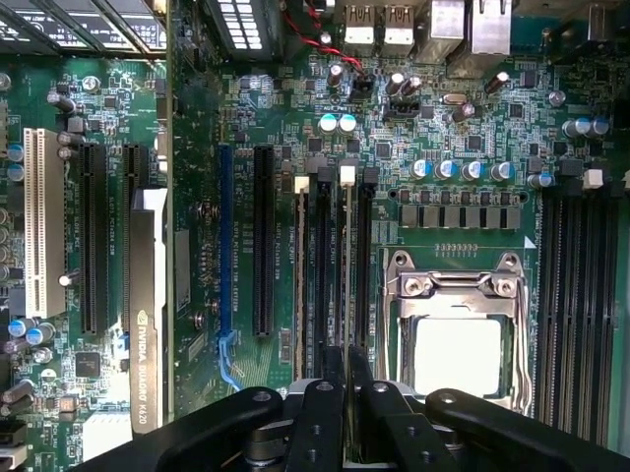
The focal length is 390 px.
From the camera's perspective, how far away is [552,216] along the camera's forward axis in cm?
19.4

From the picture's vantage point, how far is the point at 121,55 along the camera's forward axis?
7.24 inches

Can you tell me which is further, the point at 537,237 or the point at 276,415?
the point at 537,237

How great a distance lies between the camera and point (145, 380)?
0.397 ft

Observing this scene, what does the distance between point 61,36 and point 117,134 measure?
54 mm

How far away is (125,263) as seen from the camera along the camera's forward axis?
0.595 ft

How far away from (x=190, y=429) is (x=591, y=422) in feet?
0.693

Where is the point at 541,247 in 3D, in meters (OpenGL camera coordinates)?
(0.115, -0.003, -0.195)

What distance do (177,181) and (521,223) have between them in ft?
0.539

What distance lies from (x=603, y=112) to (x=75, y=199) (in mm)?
266

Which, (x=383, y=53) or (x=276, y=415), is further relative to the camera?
(x=383, y=53)

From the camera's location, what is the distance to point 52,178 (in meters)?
0.176

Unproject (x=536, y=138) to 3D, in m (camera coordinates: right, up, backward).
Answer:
(0.112, 0.052, -0.193)

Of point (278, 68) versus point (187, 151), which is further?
point (278, 68)

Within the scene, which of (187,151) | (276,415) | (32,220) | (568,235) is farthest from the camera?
(568,235)

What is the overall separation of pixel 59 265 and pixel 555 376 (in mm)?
252

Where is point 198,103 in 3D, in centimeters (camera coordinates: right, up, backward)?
(-4.2, 5.0, -14.1)

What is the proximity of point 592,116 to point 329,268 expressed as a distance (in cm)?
15.4

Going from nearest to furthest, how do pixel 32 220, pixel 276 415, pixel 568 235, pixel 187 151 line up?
pixel 276 415, pixel 187 151, pixel 32 220, pixel 568 235

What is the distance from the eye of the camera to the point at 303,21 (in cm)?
17.0

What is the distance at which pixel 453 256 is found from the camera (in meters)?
0.193

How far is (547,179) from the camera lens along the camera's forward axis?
0.189 m

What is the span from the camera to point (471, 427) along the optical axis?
9.3 cm
